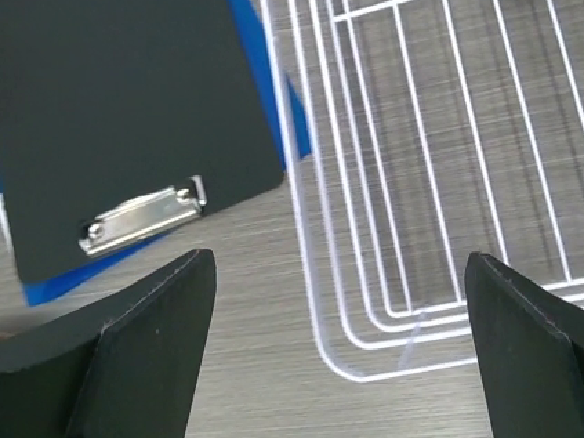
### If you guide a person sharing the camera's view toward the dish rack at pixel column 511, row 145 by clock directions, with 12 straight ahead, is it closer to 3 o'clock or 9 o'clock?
3 o'clock

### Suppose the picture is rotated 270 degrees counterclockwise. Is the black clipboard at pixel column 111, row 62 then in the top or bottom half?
top

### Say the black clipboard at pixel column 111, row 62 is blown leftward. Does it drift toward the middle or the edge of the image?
the edge

